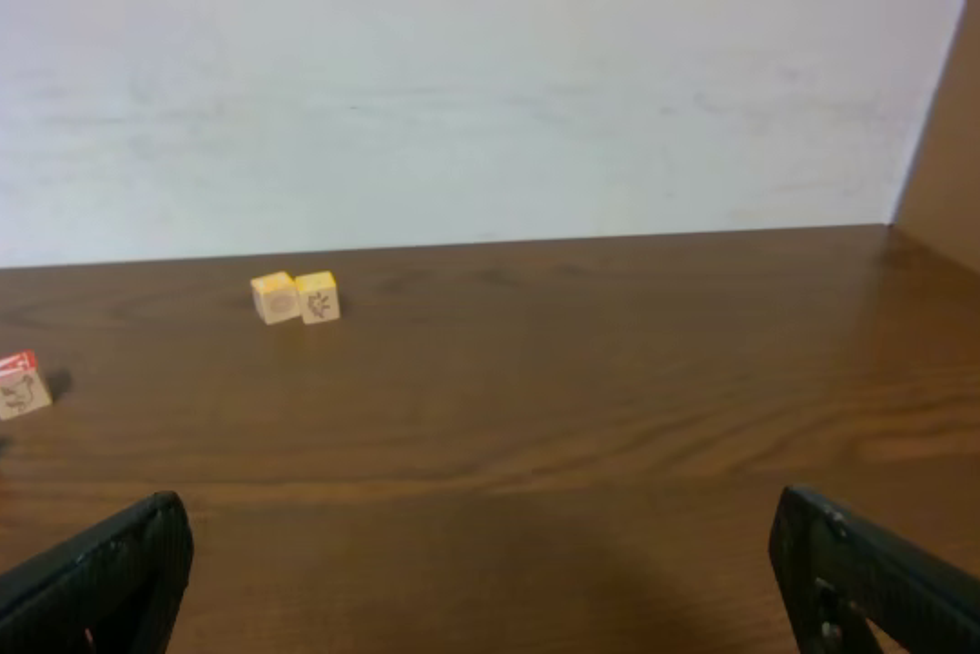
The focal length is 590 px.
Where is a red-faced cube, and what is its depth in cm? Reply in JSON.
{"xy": [13, 384], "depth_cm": 36.9}
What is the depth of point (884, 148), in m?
0.580
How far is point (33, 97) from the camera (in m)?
0.496
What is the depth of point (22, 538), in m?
0.301
